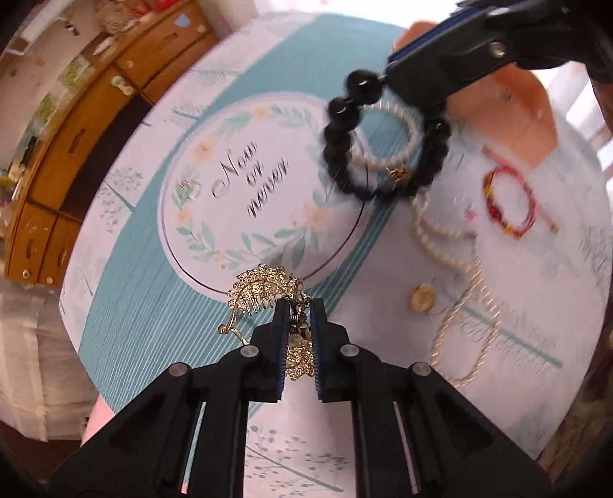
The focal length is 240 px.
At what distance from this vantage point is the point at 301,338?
124 millimetres

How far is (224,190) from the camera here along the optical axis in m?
0.194

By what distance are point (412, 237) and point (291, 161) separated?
11.2 cm

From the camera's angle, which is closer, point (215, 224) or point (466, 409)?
point (466, 409)

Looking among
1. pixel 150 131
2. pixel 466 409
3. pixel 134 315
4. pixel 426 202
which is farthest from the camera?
pixel 150 131

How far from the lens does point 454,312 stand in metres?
0.134

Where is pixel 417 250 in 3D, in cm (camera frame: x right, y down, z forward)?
(8.2, 0.7, 15.0)

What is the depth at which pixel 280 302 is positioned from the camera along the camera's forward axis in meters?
0.113

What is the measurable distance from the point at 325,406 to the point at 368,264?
4.22 inches

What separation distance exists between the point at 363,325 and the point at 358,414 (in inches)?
3.88

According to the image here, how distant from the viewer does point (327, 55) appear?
0.715 ft

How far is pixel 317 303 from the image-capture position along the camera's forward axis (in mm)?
110

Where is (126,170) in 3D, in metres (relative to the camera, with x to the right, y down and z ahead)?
(-0.233, -0.094, 0.241)

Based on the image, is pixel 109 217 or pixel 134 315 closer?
pixel 134 315

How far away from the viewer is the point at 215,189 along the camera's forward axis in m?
0.196

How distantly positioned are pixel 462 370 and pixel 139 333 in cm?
28.4

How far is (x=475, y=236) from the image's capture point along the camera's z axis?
0.142 meters
